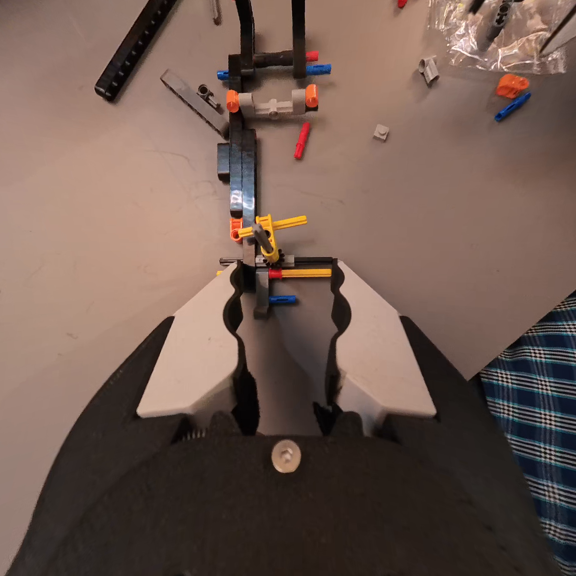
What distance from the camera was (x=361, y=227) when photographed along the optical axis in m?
0.16

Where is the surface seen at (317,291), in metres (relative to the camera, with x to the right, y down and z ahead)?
(0.019, 0.002, 0.157)

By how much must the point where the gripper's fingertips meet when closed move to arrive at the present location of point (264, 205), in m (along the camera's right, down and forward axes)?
(-0.016, -0.038, 0.007)

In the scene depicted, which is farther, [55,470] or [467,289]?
[467,289]

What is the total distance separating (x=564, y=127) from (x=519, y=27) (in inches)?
2.89

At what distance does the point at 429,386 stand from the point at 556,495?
167mm

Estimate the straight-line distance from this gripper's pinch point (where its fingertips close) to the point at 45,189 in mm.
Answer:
164

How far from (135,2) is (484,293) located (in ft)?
0.99

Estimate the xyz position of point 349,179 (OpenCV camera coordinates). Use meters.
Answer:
(0.041, -0.072, 0.160)

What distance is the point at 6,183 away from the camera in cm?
15.6

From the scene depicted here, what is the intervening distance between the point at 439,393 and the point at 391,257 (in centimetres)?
10.9

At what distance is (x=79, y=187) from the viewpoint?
15.7 centimetres

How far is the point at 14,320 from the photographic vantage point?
15.3 cm

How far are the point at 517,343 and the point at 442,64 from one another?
0.20 meters

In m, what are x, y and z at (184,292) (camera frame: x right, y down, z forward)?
(-0.067, 0.003, 0.156)

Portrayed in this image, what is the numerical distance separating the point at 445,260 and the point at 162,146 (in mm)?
201

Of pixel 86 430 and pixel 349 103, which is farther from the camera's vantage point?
pixel 349 103

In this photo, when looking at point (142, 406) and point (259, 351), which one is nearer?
point (142, 406)

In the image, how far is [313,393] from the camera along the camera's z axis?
155 millimetres

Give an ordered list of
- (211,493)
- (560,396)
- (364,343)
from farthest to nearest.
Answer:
(560,396) > (364,343) > (211,493)

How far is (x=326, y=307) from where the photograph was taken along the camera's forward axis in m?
0.16

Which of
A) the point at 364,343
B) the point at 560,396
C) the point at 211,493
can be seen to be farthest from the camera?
the point at 560,396

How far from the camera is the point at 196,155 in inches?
6.26

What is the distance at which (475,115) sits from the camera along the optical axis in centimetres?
16.2

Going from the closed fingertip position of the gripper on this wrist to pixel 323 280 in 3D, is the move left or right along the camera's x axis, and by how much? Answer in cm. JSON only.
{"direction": "right", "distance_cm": 2.3}

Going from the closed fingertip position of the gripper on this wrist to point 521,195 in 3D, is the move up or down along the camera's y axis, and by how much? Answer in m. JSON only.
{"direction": "up", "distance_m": 0.046}

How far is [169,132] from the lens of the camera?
0.522 ft
